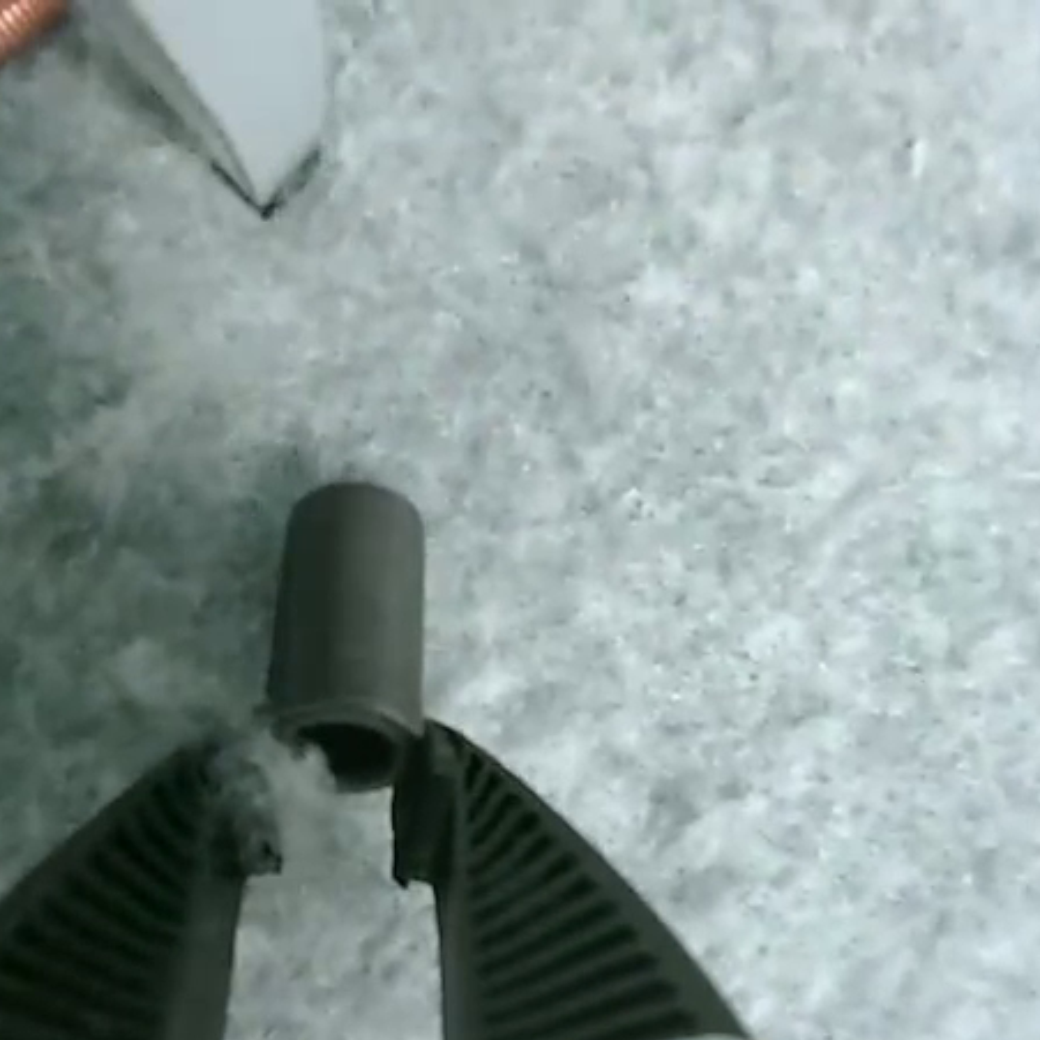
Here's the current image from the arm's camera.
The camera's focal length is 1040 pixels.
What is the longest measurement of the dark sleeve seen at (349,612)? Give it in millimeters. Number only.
36

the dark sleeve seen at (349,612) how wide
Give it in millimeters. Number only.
17

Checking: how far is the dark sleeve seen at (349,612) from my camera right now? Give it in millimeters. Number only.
112

